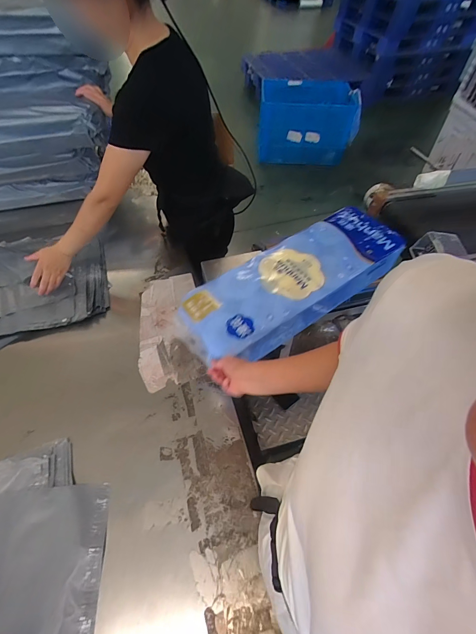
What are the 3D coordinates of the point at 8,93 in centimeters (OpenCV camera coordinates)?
(-78.6, -76.6, 107.1)

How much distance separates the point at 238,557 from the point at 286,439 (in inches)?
17.86

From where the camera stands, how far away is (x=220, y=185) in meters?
1.057

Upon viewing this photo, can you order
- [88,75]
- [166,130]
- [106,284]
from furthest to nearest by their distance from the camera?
[88,75]
[106,284]
[166,130]

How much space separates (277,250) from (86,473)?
704 mm

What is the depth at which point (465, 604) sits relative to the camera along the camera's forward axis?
17.6cm

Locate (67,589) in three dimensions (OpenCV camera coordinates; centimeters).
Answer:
(-31.2, 49.9, 57.4)

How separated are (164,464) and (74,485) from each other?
0.625ft

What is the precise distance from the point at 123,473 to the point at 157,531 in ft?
0.461

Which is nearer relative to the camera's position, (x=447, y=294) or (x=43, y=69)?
(x=447, y=294)

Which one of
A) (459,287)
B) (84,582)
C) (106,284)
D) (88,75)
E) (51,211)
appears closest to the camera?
(459,287)

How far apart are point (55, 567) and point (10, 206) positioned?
1232mm

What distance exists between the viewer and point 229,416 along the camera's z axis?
2.557 ft

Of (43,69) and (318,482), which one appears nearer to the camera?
(318,482)

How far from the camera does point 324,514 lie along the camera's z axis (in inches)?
10.43

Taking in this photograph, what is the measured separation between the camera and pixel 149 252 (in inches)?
66.59

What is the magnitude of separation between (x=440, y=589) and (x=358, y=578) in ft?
0.189

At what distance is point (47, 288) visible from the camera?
92.1 centimetres

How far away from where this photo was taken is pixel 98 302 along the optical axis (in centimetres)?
95.5

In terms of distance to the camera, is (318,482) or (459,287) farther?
(318,482)

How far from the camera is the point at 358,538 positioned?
23.3 cm

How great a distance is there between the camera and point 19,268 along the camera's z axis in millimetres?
1009

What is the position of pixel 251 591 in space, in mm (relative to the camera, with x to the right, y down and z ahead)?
(25, 507, 578)
